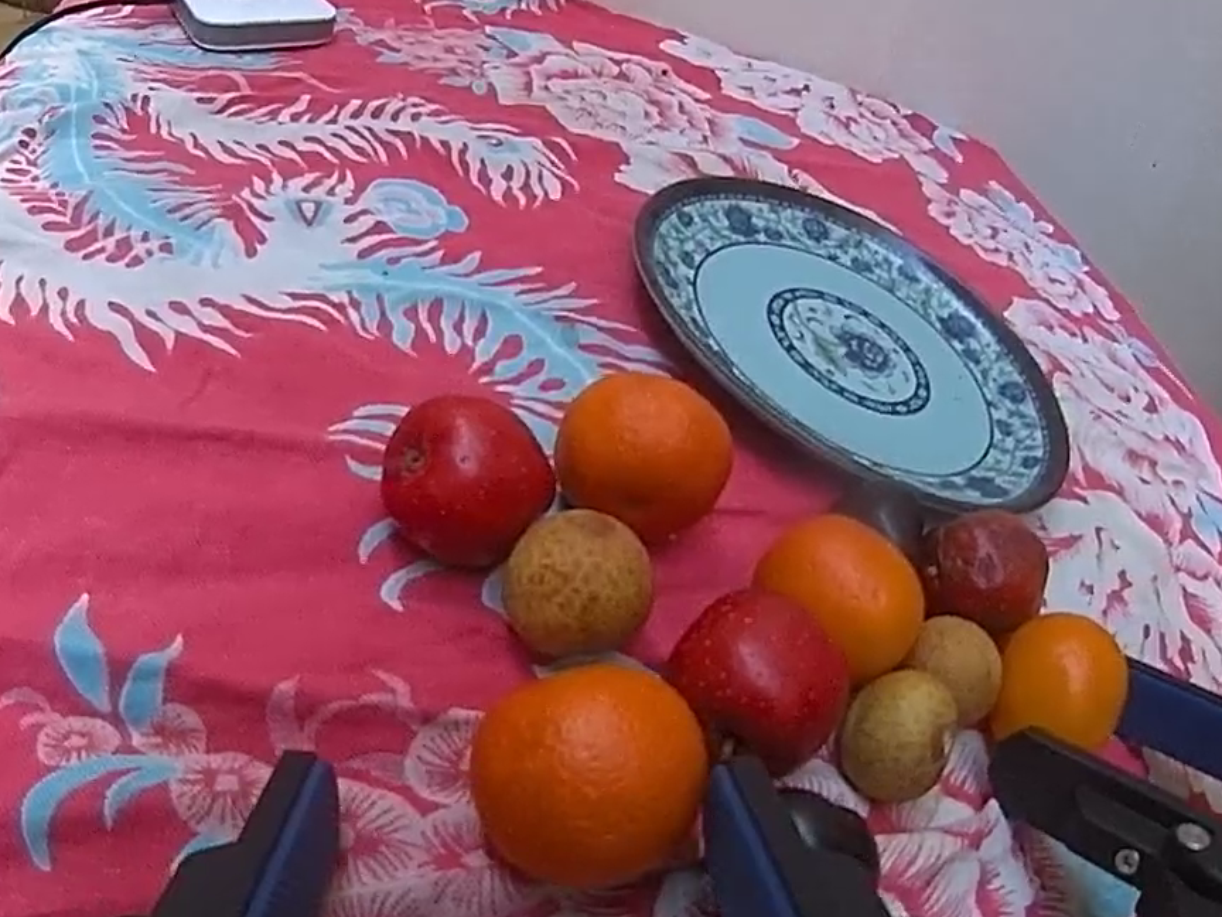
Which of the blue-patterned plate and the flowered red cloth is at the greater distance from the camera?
The blue-patterned plate
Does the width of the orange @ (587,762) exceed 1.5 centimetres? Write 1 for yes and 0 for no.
1
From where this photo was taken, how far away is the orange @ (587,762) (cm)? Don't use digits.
Eleven centimetres
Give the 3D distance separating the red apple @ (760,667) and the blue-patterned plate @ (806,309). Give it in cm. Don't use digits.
Sixteen centimetres
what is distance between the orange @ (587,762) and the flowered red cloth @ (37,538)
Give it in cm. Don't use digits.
Eleven centimetres
